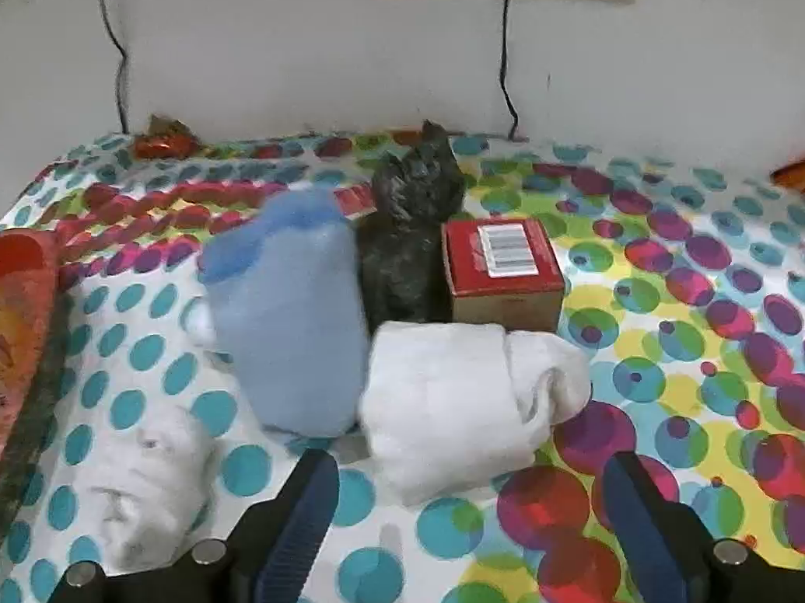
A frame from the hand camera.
Q1. Panning a tight window horizontally from the blue sock near x=295, y=318 toward the rolled white sock near x=462, y=404: is that a pan to the right or left?
A1. right

Q2. Calling sorted(objects, key=lambda o: o.y) on pixel coordinates with y pointing down, which is first, the blue sock near x=295, y=318 or the dark sock near x=411, y=225?
A2. the dark sock

Q3. Would pushing the rolled white sock near x=462, y=404 to the right, as seen from the camera, move it toward the blue sock near x=295, y=318?
A3. no

